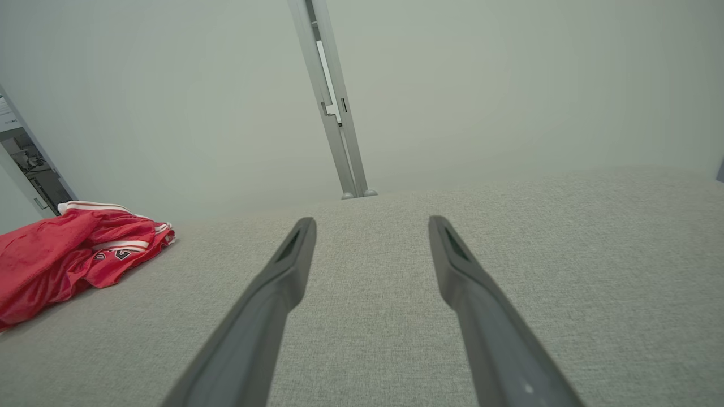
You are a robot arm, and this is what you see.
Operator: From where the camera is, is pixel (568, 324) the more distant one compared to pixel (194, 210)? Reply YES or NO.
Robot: NO
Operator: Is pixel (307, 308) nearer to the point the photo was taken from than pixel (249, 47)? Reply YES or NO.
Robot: YES
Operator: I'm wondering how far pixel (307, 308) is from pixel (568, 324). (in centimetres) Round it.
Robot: 22
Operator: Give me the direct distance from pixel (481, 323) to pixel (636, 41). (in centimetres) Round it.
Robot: 84
